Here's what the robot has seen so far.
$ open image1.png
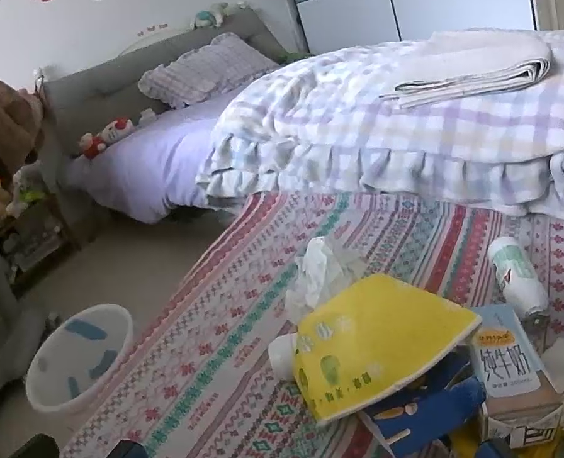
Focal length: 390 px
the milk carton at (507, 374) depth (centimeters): 19
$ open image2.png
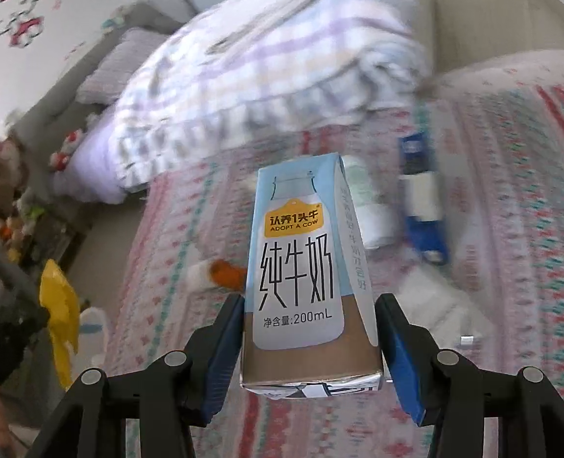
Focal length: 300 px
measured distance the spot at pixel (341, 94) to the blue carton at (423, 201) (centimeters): 17
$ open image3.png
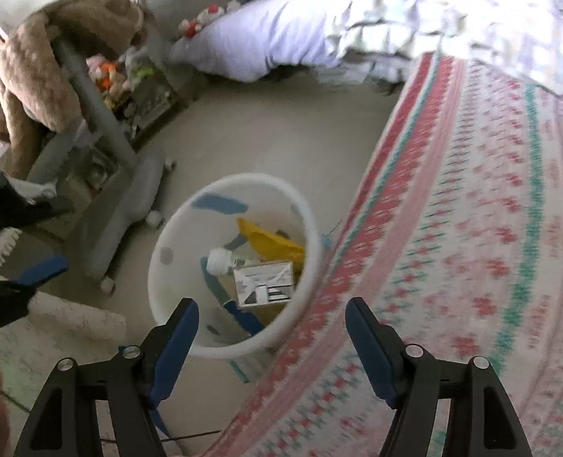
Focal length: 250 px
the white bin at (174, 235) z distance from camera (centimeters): 27
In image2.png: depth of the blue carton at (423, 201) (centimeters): 18
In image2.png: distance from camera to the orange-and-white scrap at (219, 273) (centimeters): 31
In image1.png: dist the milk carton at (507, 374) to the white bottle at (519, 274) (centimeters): 13
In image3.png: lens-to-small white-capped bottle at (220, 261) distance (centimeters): 30
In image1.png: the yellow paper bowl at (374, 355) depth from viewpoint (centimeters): 20
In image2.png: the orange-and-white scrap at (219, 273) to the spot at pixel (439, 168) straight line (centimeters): 24
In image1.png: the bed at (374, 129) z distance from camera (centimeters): 48
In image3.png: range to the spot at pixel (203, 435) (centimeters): 38
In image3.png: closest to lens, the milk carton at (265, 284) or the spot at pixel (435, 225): spot at pixel (435, 225)
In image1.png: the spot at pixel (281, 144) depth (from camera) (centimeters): 60
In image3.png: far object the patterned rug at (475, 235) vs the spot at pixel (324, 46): spot at pixel (324, 46)
